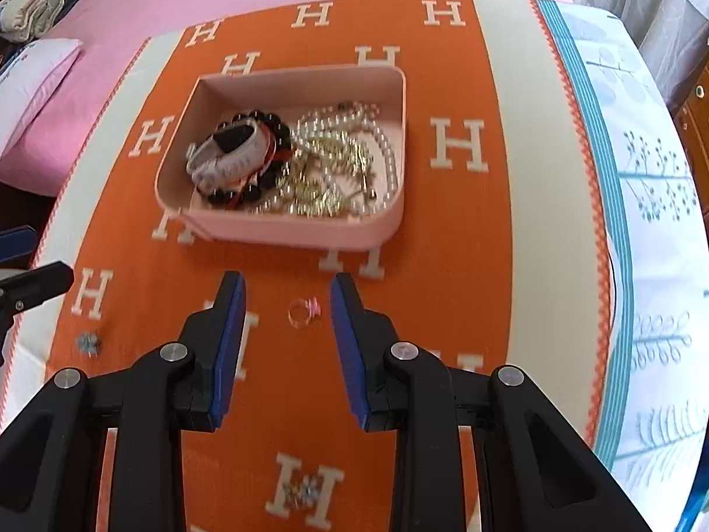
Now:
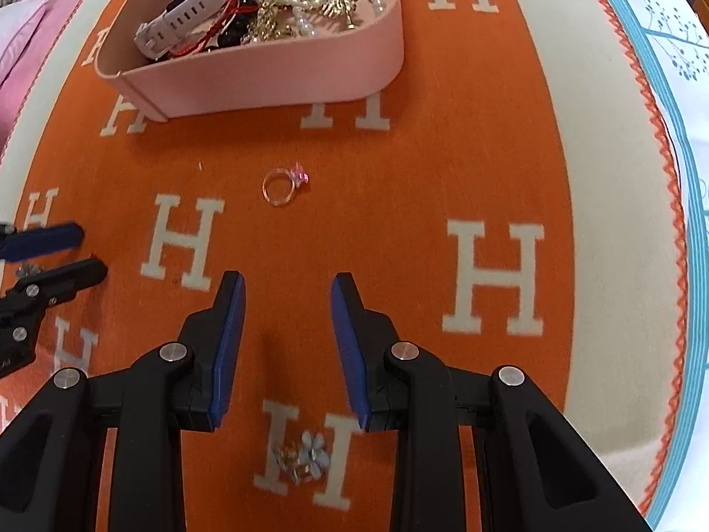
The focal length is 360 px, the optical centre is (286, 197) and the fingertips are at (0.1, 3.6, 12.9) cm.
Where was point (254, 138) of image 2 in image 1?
[283, 271]
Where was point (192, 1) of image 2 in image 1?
[239, 155]
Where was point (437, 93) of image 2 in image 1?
[424, 251]
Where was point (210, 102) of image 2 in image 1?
[250, 237]
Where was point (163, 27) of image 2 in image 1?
[215, 175]
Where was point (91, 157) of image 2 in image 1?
[144, 253]
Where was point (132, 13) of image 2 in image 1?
[183, 136]
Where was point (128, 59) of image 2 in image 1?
[180, 182]
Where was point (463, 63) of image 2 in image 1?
[450, 223]
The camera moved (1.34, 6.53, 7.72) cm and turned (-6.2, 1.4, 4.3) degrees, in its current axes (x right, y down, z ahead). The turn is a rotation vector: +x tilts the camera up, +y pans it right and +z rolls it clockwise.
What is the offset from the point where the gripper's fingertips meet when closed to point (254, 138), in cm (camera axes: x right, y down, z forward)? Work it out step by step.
Match in image 1: (283, 271)
Lens distortion: small
With the camera's turn undone = (283, 271) rotated by (6.2, -1.4, -4.3) degrees = (278, 232)
Shift in y = 232 - 138 = 94 px
Pixels from centre = 232 - 197 = 35 px
Depth = (focal length * move down - pixels from centre * move ahead) / shift = (360 * 6.53 - 35 * 7.72) / 94 = (2350.8 - 270.2) / 94 = 2080.6 / 94 = 22.1 cm
Right of the camera = (x - centre x) * depth / focal length = (254 - 286) * 22.1 / 360 = -2.0 cm
Down from the camera = (y - centre y) * depth / focal length = (138 - 197) * 22.1 / 360 = -3.6 cm
Offset = (right, down, depth) - fingertips = (-2.0, -3.6, 22.1) - (0.1, 3.6, 12.9) = (-2.1, -7.2, 9.2) cm
Between the fingers? no
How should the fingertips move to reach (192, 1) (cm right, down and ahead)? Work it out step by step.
Match in image 1: (239, 155)
Lens distortion: too large to triangulate
Depth by eye: about 20.2 cm
Right of the camera: about -6.1 cm
Down from the camera: about -12.7 cm
Offset = (right, down, depth) - fingertips = (-6.1, -12.7, 20.2) - (0.1, 3.6, 12.9) = (-6.2, -16.3, 7.3) cm
Between the fingers? no
